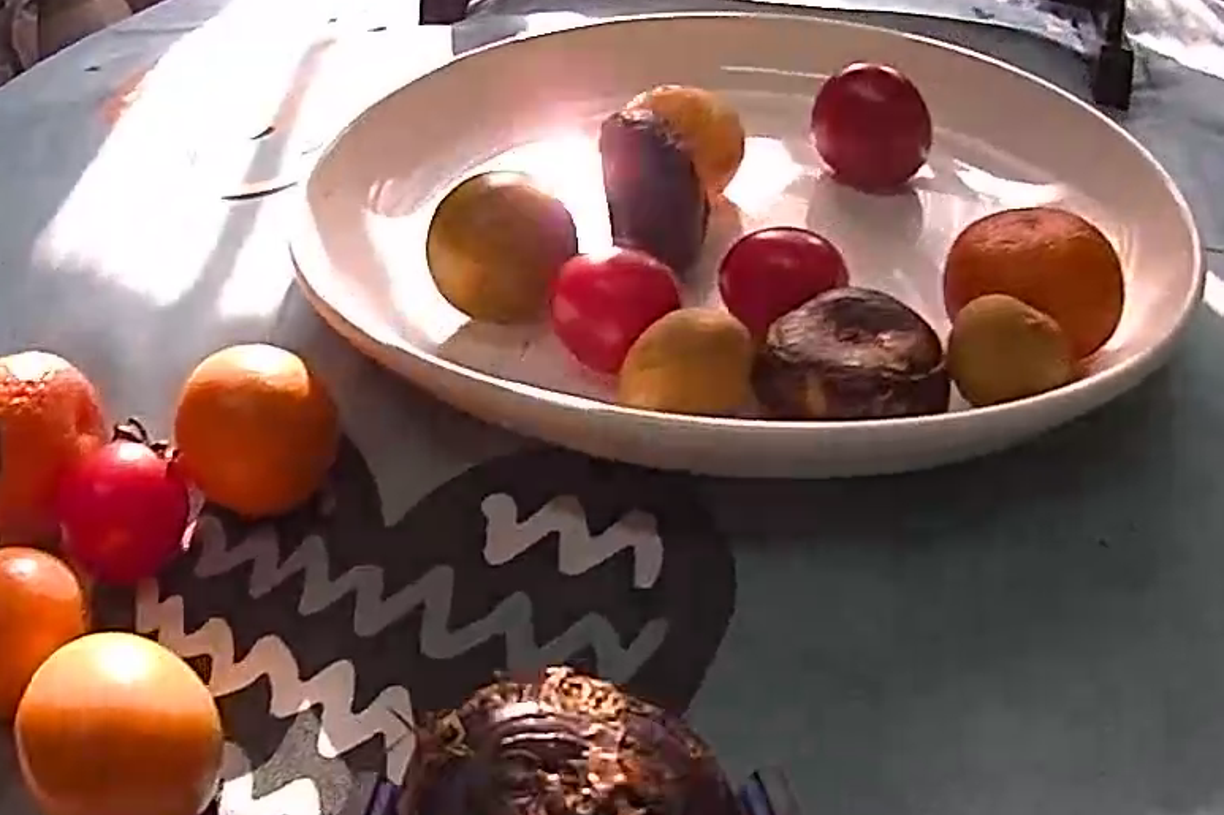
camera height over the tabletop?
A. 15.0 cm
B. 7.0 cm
A
